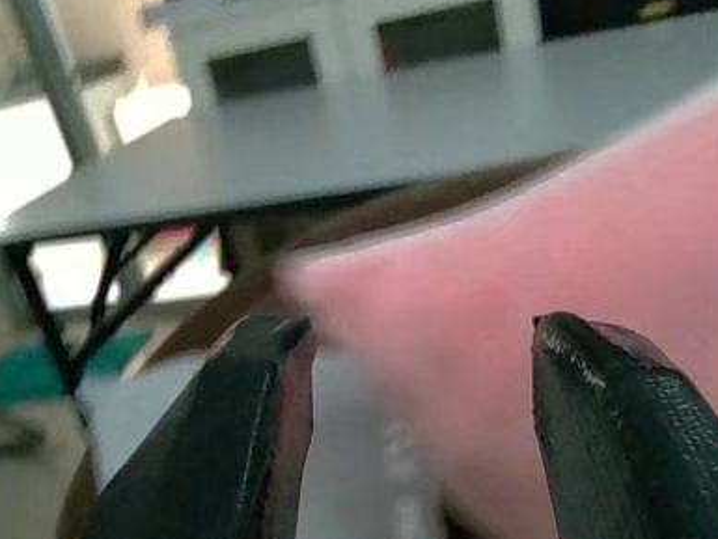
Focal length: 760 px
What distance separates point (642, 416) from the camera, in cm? 7.1 cm
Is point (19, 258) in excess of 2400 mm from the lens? no
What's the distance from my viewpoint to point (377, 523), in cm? 46.7 cm
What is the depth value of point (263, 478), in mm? 65 mm
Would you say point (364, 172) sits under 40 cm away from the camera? no
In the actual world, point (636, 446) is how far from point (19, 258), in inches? 41.2 in
